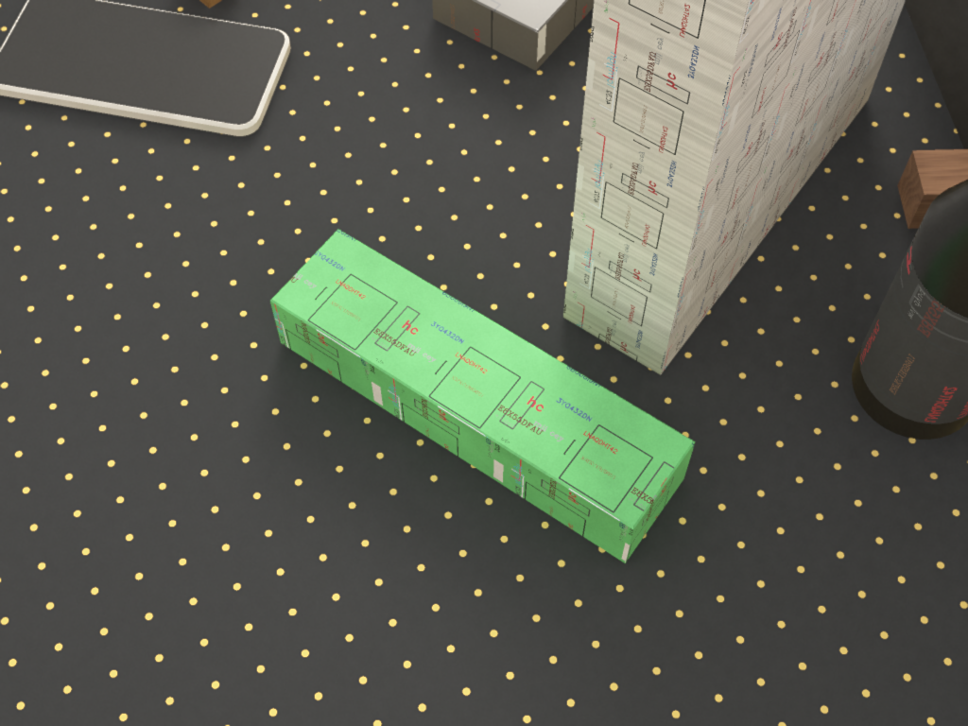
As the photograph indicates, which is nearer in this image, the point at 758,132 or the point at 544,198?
the point at 758,132

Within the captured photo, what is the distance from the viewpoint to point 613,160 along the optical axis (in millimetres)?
493

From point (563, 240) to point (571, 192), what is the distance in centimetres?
3.0

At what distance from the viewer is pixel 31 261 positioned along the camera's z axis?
62.3 centimetres

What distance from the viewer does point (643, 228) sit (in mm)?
514

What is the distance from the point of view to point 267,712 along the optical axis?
1.678ft

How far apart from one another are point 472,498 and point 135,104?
279 mm

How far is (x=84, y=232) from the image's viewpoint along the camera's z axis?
632 millimetres

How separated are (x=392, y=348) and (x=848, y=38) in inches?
9.26

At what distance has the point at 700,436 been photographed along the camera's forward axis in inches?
22.61

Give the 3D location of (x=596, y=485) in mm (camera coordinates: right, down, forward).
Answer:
(46, 50, 521)

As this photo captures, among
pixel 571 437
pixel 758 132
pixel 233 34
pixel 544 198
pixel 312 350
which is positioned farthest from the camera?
pixel 233 34

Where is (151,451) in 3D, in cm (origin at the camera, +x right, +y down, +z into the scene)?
(-14.7, 3.9, 57.0)

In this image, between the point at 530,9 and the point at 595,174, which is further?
the point at 530,9

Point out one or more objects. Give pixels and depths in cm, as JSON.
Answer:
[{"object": "box", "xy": [483, 393], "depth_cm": 54.3}]

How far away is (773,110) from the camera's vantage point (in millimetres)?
501

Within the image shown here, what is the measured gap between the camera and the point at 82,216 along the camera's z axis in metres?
0.637

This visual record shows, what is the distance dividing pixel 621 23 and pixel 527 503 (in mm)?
216
